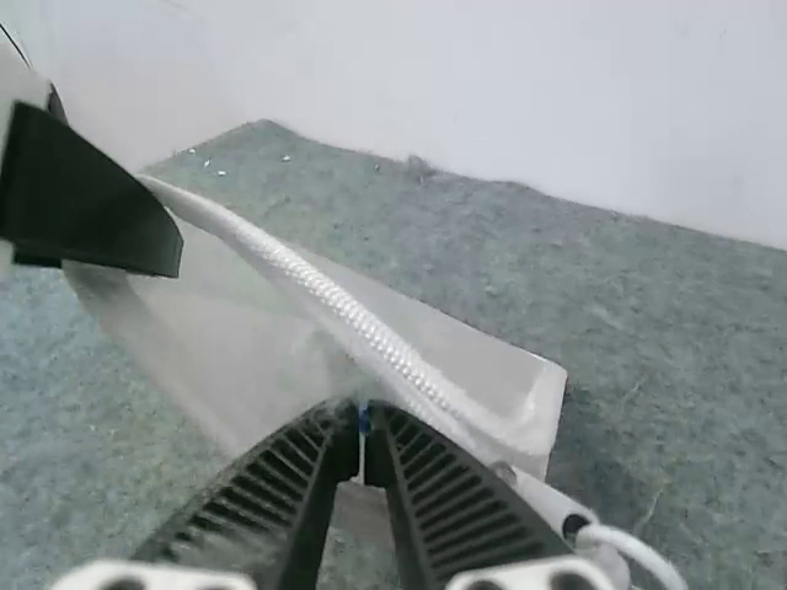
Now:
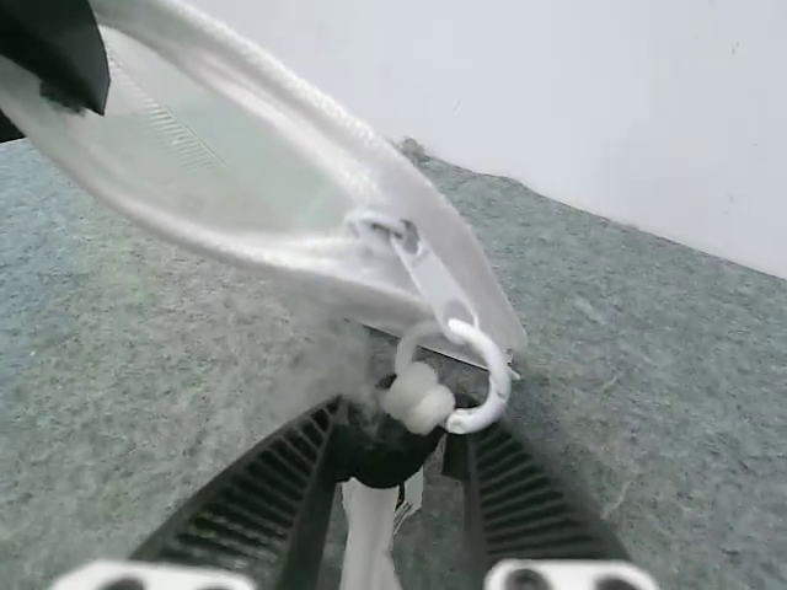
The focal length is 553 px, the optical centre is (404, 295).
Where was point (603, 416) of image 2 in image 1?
[628, 426]
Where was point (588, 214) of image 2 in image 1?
[598, 210]
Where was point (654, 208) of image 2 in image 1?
[664, 197]
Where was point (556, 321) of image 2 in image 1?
[575, 332]
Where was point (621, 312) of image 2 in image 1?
[639, 314]
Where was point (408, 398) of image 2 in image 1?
moved
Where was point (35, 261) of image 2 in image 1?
[79, 335]
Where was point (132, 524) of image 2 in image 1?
hidden
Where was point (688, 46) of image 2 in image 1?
[676, 36]
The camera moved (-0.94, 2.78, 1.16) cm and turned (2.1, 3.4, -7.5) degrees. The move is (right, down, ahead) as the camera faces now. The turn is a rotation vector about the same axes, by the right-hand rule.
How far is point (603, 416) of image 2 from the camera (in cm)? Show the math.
Same point in image 1: (628, 426)
Lens distortion: small
Corrected for the turn = (628, 426) rotated by (-2.1, -3.4, 7.5) degrees = (573, 470)
Shift in y = 470 - 416 = 54 px
Pixels from centre = 470 - 295 = 175 px
Depth = (focal length · move down - pixels from centre · move ahead) / shift = (553 · 2.78 - 175 · 1.16) / 54 = (1537.34 - 203) / 54 = 1334.34 / 54 = 24.7 cm
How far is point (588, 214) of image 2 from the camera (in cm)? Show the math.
Same point in image 1: (598, 210)
Lens distortion: small
Corrected for the turn = (598, 210) rotated by (-2.1, -3.4, 7.5) degrees = (569, 255)
Shift in y = 255 - 214 = 41 px
Pixels from centre = 255 - 295 = -40 px
Depth = (focal length · move down - pixels from centre · move ahead) / shift = (553 · 2.78 - (-40) · 1.16) / 41 = (1537.34 - (-46.4)) / 41 = 1583.74 / 41 = 38.6 cm
